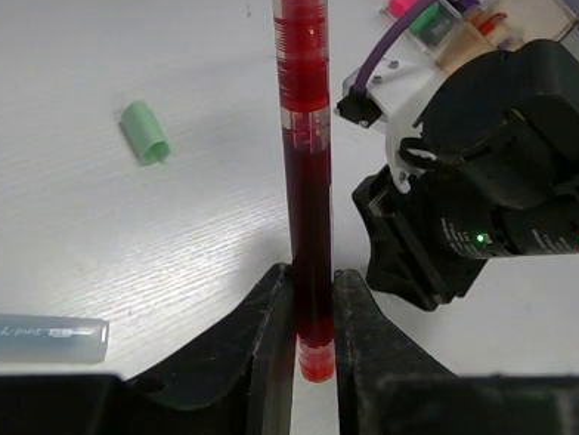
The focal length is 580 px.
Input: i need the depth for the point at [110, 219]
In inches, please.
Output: The depth is 15.9 inches.
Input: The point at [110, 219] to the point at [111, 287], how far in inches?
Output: ~1.9 inches
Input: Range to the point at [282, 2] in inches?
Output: That's 3.7 inches.
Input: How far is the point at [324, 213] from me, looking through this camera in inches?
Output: 4.6 inches, roughly.
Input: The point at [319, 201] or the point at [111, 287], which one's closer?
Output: Should be the point at [319, 201].
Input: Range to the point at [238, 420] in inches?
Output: Estimated at 2.7 inches.
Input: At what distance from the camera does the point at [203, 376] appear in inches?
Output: About 3.2 inches.
